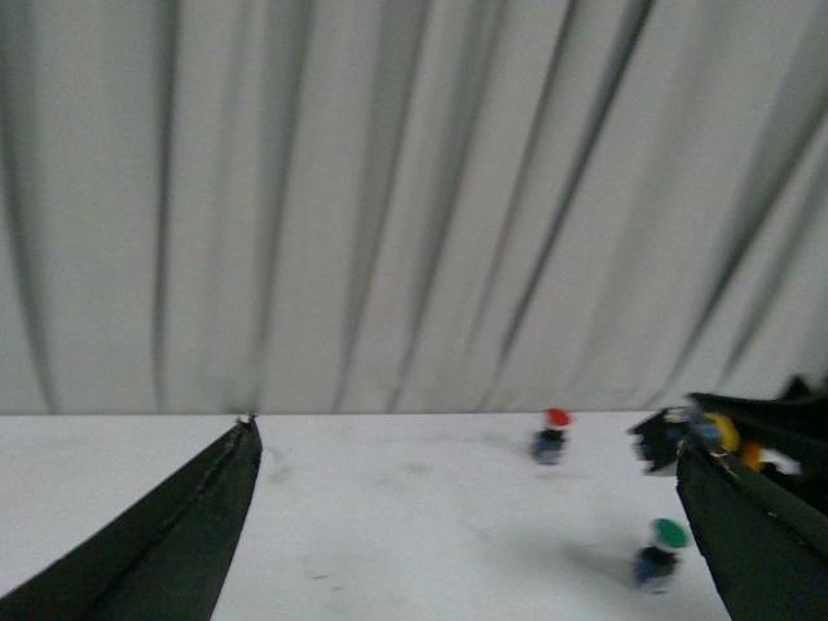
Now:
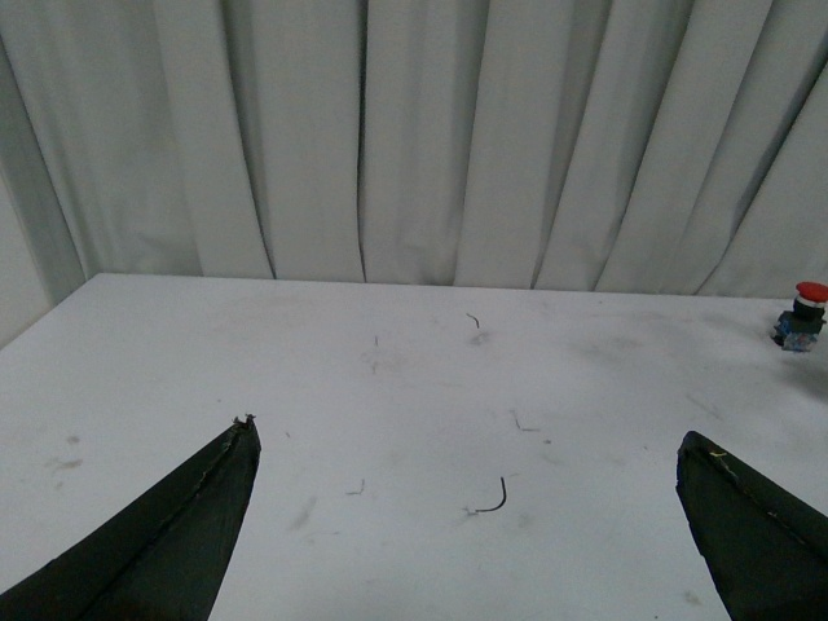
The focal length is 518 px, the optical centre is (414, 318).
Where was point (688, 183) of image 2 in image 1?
[462, 328]
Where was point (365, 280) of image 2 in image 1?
[161, 411]
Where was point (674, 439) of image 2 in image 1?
[447, 570]
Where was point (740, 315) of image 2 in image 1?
[510, 430]
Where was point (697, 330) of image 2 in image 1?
[475, 450]
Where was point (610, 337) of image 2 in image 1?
[401, 463]
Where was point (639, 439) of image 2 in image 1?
[419, 573]
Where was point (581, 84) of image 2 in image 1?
[371, 246]
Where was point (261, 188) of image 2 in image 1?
[41, 323]
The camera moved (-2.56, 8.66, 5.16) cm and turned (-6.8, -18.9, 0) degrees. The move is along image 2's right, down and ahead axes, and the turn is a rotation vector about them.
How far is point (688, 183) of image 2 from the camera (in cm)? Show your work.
Same point in image 1: (462, 328)
Lens distortion: small
Corrected for the turn = (462, 328) rotated by (6.8, 18.9, 0) degrees = (648, 264)
Disparity in y = 264 - 183 = 81 px
Pixels from centre = 264 - 318 = -54 px
Depth = (focal length · move down - pixels from centre · move ahead) / disparity = (518 · 8.66 - (-54) · 5.16) / 81 = (4485.88 - (-278.64)) / 81 = 4764.52 / 81 = 58.8 cm
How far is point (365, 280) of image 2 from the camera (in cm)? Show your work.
Same point in image 1: (161, 411)
Lens distortion: small
Corrected for the turn = (161, 411) rotated by (6.8, 18.9, 0) degrees = (351, 342)
Disparity in y = 342 - 280 = 62 px
Pixels from centre = 342 - 318 = 24 px
Depth = (focal length · move down - pixels from centre · move ahead) / disparity = (518 · 8.66 - 24 · 5.16) / 62 = (4485.88 - 123.84) / 62 = 4362.04 / 62 = 70.4 cm
